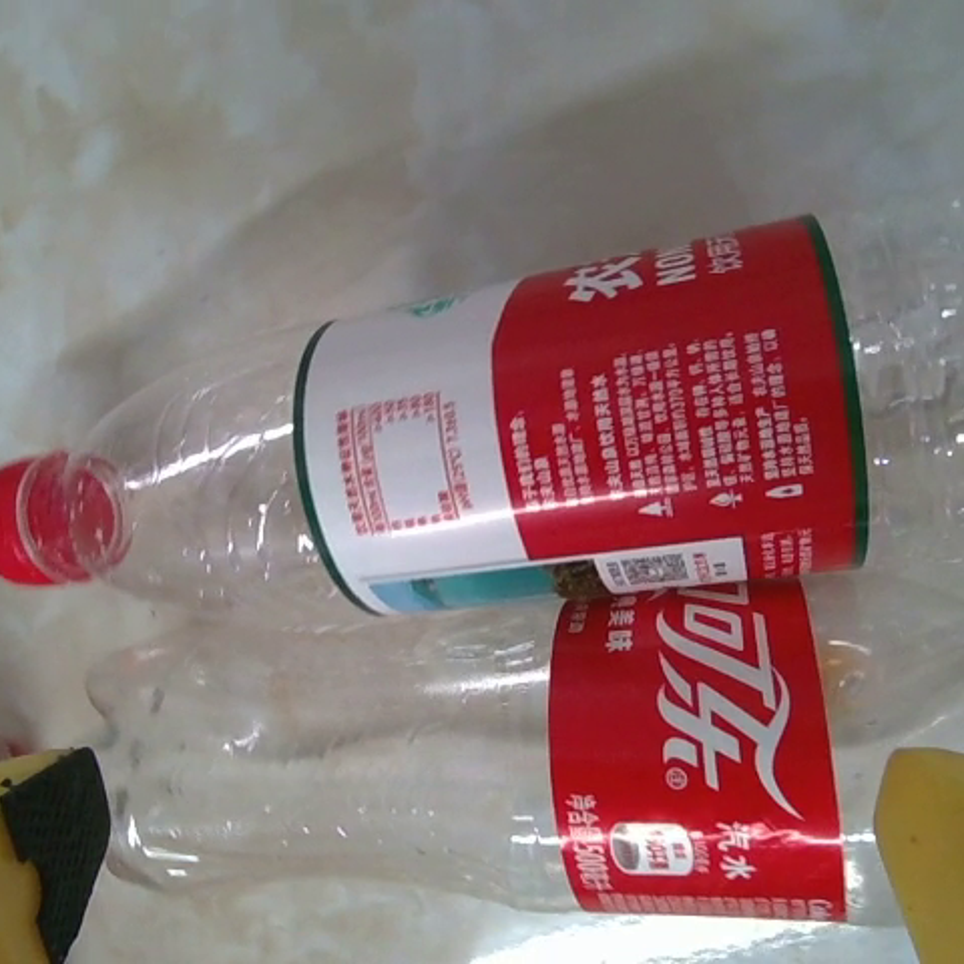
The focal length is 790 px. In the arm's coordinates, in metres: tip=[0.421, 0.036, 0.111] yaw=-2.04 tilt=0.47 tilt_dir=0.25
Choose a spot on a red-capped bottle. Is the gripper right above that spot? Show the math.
Red-capped bottle: pixel (589, 432)
Where the gripper would land: (578, 661)
Error right in the picture ≈ 0.004 m
Error up in the picture ≈ 0.041 m
Picture right, in the arm's axes = (cos(yaw), sin(yaw)) = (cos(-2.04), sin(-2.04)) = (-0.452, -0.892)
Picture up, in the arm's axes = (-sin(yaw), cos(yaw)) = (0.892, -0.452)
Move = error right × picture right + error up × picture up = 0.004 × (-0.452, -0.892) + 0.041 × (0.892, -0.452) = (0.035, -0.022) m
New position = tip + move = (0.421, 0.036) + (0.035, -0.022) = (0.456, 0.014) m
Distance to move = √(0.035² + (-0.022)²) = 0.041 m
Lined up (within 0.02 m)? 0.041 ≥ 0.02, so no
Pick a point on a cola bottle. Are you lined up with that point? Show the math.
Cola bottle: pixel (687, 764)
Where the gripper would land: (578, 661)
Error right in the picture ≈ 0.020 m
Error up in the picture ≈ -0.012 m
Picture right, in the arm's axes = (cos(yaw), sin(yaw)) = (cos(-2.04), sin(-2.04)) = (-0.452, -0.892)
Picture up, in the arm's axes = (-sin(yaw), cos(yaw)) = (0.892, -0.452)
Move = error right × picture right + error up × picture up = 0.020 × (-0.452, -0.892) + (-0.012) × (0.892, -0.452) = (-0.020, -0.012) m
New position = tip + move = (0.421, 0.036) + (-0.020, -0.012) = (0.401, 0.024) m
Distance to move = √((-0.020)² + (-0.012)²) = 0.023 m
Lined up (within 0.02 m)? 0.023 ≥ 0.02, so no
